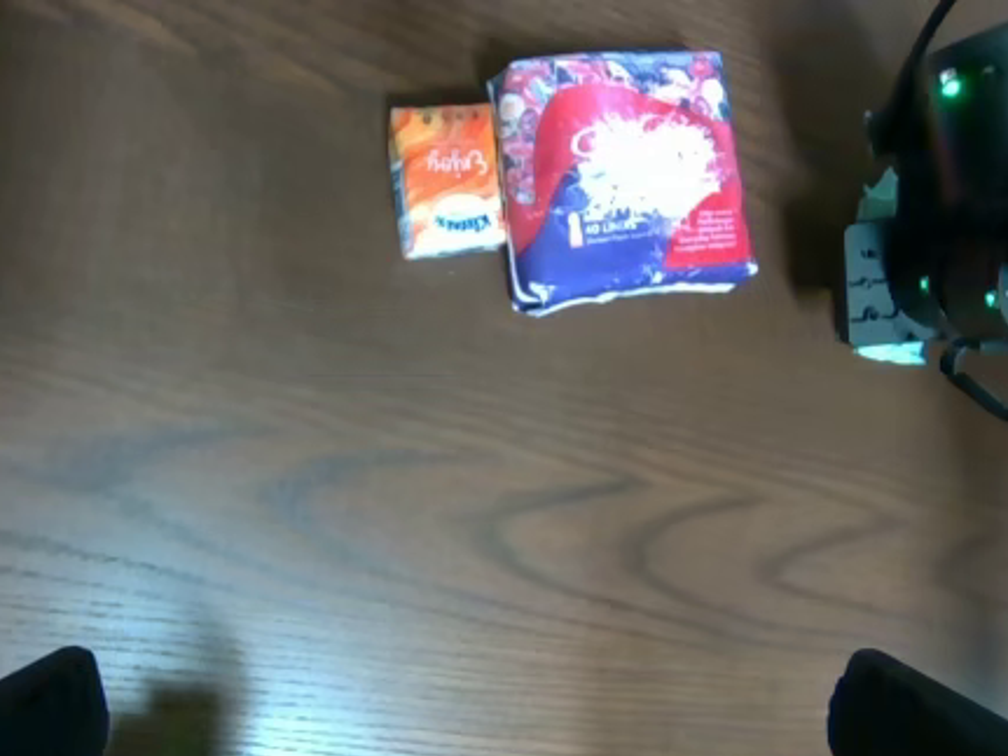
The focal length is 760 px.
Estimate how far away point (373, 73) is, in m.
0.412
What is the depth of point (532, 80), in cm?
37.9
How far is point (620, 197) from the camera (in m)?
0.386
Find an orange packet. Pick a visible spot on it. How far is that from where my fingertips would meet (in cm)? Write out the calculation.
Where the fingertips would meet: pixel (457, 691), depth ≈ 9.5 cm
Orange packet: pixel (443, 141), depth ≈ 38.9 cm
Forward = object depth - fingertip depth = 38.9 - 9.5 = 29.4 cm
Right of the fingertips ≈ -1.0 cm
Down from the fingertips ≈ -17.8 cm
Total distance = sqrt(forward^2 + right^2 + down^2) = sqrt(29.4^2 + (-1.0)^2 + (-17.8)^2) = 34.4 cm
